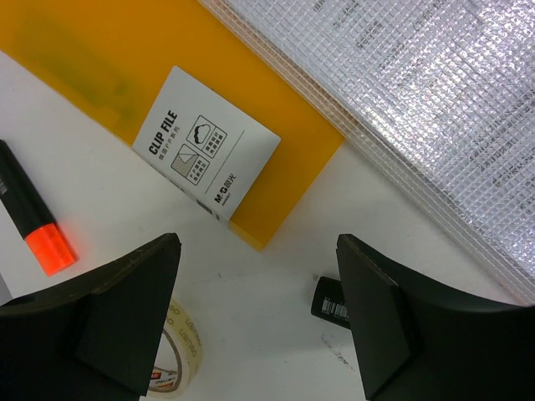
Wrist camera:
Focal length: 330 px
Suppose someone pokes the tape roll at x=179, y=358 so it slides right in the picture; does it go toward the centre or away from the centre of the frame?

toward the centre

Which should a helper touch first if told to work through the objects from right to left in this photo, the marker at x=30, y=215 or the tape roll at x=179, y=358?

the tape roll

Looking through the wrist camera, on which side of the gripper would you find the marker at x=30, y=215: right or left?

left

If this picture were rotated 90 degrees clockwise, which of the marker at x=30, y=215 or the tape roll at x=179, y=358 would be further left?

the tape roll

